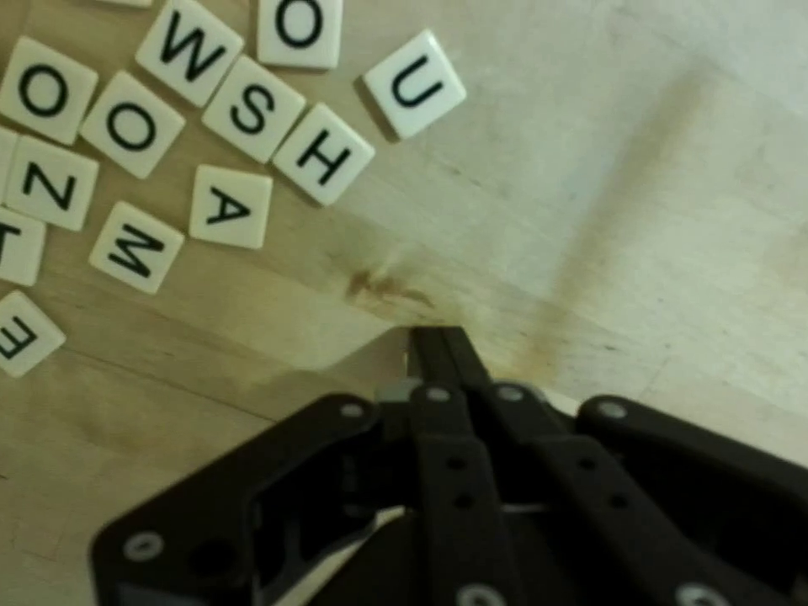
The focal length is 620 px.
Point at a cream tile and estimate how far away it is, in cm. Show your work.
Pixel: (256, 106)
Endpoints: (221, 87), (287, 133)
Size in pixels = √((287 − 221)² + (133 − 87)²) = 80 px
Real size ≈ 1.9 cm
Distance = focal length × real size / size in pixels = 620 × 1.9 / 80 = 14.7 cm
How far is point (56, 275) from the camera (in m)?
0.163
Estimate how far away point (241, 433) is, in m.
0.183
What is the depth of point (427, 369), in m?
0.144
